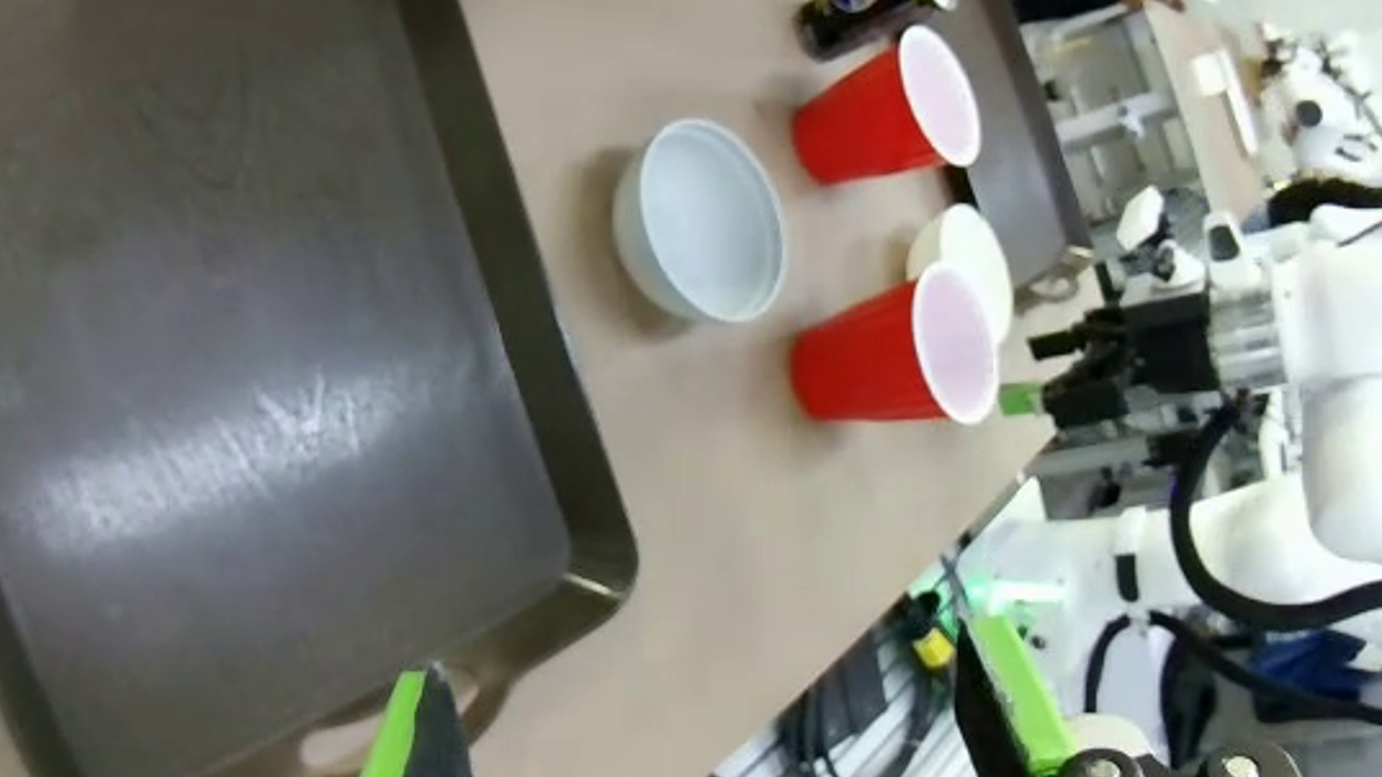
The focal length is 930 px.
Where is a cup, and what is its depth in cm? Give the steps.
Location: (902, 111)
Edges: (877, 57), (892, 170)
Size in the image = √((892 - 877)² + (170 - 57)²) = 114 px
Physical size ≈ 7.5 cm
Depth = focal length · physical size / size in the image = 930 · 7.5 / 114 = 61.2 cm
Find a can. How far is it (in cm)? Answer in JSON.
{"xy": [866, 9], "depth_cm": 65.8}
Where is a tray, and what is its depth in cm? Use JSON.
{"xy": [248, 420], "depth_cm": 36.1}
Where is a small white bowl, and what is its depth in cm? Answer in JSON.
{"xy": [696, 212], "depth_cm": 55.5}
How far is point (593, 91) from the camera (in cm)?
55.2
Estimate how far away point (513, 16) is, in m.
0.511
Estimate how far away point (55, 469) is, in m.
0.298
